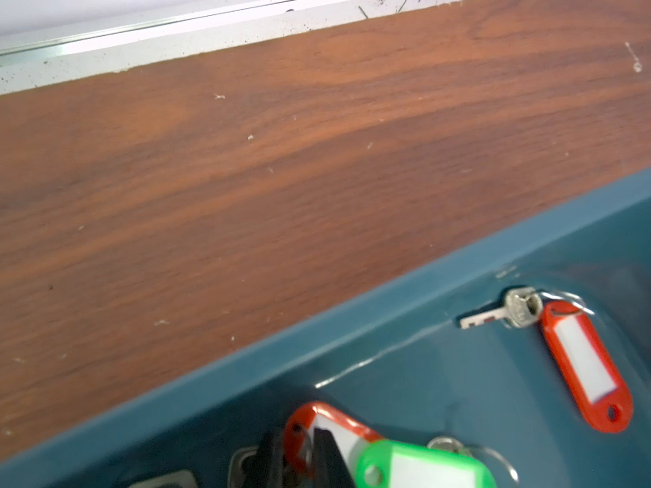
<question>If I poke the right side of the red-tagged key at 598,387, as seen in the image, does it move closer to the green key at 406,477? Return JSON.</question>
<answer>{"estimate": "yes"}</answer>
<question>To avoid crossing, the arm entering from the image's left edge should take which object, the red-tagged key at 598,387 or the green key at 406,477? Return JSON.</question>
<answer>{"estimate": "the green key"}</answer>
